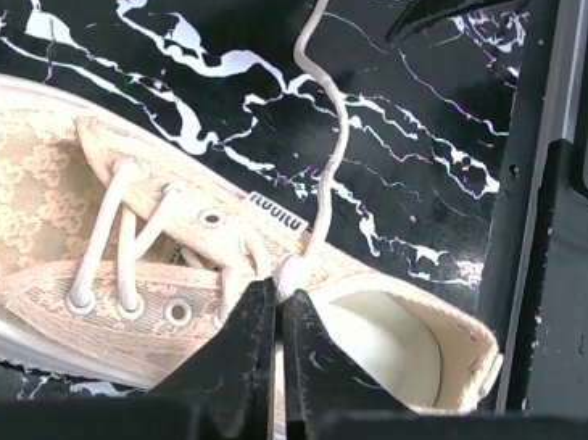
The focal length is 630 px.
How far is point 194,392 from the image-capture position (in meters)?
0.084

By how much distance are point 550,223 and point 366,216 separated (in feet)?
0.443

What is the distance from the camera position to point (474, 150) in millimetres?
370

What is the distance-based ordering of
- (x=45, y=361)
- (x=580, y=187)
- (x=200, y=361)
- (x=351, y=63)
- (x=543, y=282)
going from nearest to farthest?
(x=200, y=361), (x=45, y=361), (x=351, y=63), (x=543, y=282), (x=580, y=187)

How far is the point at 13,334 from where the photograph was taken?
19.5 cm

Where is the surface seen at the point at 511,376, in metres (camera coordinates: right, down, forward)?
(0.122, 0.088, 0.352)

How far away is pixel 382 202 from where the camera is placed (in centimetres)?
33.0

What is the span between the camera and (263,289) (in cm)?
14.4

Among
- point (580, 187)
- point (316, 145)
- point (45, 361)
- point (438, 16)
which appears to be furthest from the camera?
point (580, 187)

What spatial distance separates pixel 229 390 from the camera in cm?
8.5

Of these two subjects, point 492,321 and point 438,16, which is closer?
point 438,16

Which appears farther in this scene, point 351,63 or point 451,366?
point 351,63

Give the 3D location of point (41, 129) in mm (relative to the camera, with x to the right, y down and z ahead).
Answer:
(-85, -30, 209)

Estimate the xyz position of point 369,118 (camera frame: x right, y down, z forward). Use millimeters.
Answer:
(41, -55, 338)

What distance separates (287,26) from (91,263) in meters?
0.184

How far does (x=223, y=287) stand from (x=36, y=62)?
137 millimetres

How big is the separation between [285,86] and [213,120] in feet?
0.150

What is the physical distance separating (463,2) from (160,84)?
0.446 feet

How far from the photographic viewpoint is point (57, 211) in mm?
219

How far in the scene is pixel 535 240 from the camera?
0.385m

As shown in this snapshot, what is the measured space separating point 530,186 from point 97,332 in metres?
0.294

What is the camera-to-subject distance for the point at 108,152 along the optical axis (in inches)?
8.50
